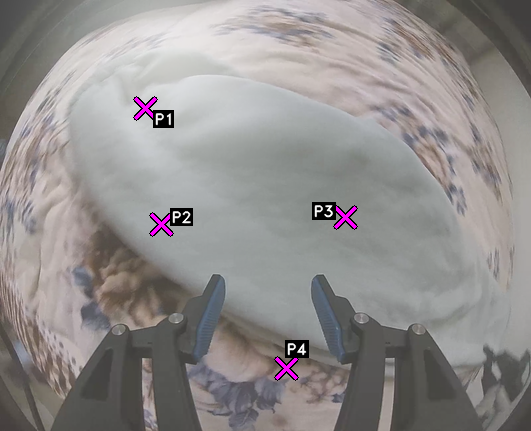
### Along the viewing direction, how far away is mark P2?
15.7 centimeters.

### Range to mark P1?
17.9 centimeters.

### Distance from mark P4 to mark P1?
32.9 centimeters.

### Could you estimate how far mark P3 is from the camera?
17.4 centimeters.

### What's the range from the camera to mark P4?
17.4 centimeters.

